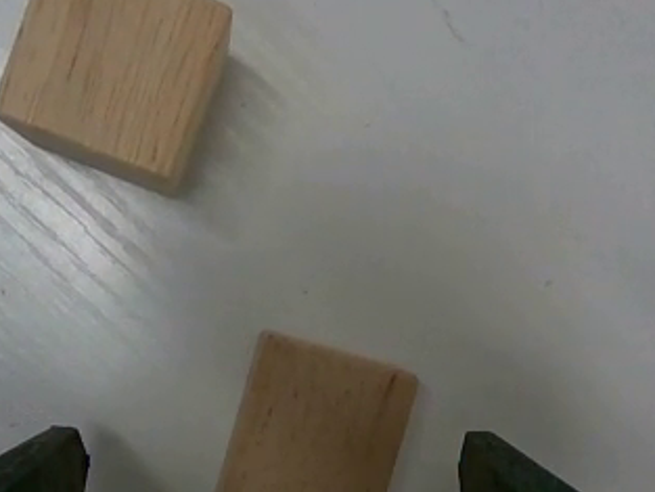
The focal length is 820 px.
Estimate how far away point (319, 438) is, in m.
0.15
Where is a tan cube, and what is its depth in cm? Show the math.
Location: (111, 72)
Opposite edges: (20, 30), (208, 100)
Size in the image = sqrt((208 - 20)^2 + (100 - 30)^2) = 201 px
Actual size: about 3.0 cm
Depth = focal length * actual size / size in the image = 820 * 3.0 / 201 = 12.2 cm
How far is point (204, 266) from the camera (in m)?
0.16
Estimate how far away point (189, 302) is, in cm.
16.0
